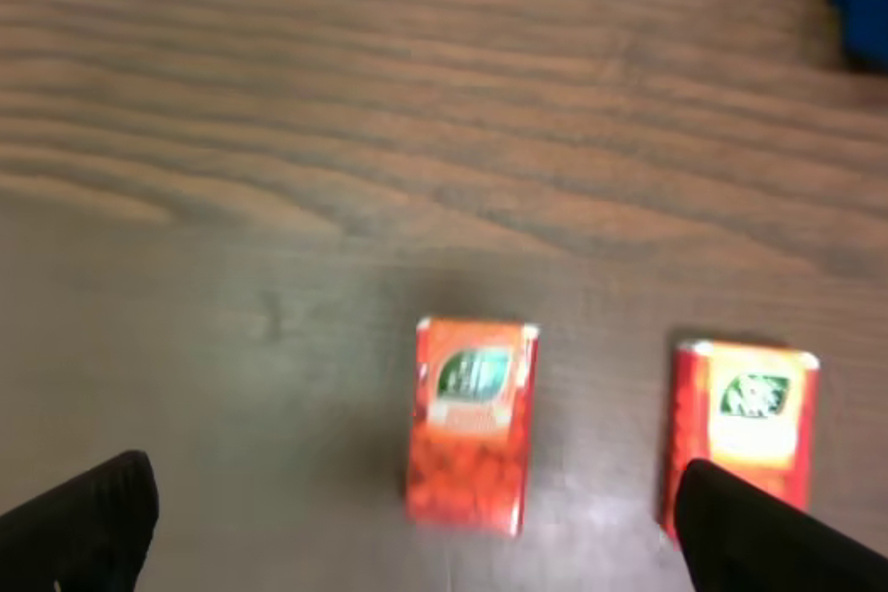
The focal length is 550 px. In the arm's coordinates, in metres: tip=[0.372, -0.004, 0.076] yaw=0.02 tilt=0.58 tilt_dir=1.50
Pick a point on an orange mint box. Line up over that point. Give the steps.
Orange mint box: at (474, 354)
Going straight down, the gripper lands at: (406, 430)
Gap right in the picture ≈ 0.020 m
Gap up in the picture ≈ 0.024 m
Picture right, in the arm's axes = (cos(yaw), sin(yaw)) = (cos(0.02), sin(0.02)) = (1.000, 0.020)
Picture up, in the arm's axes = (-sin(yaw), cos(yaw)) = (-0.020, 1.000)
Move = gap right × picture right + gap up × picture up = 0.020 × (1.000, 0.020) + 0.024 × (-0.020, 1.000) = (0.020, 0.024) m
Goal = tip + move = (0.372, -0.004) + (0.020, 0.024) = (0.392, 0.020) m
Length of the move = √(0.020² + 0.024²) = 0.031 m
Lined up before the move (within 0.02 m)? 0.031 ≥ 0.02, so no
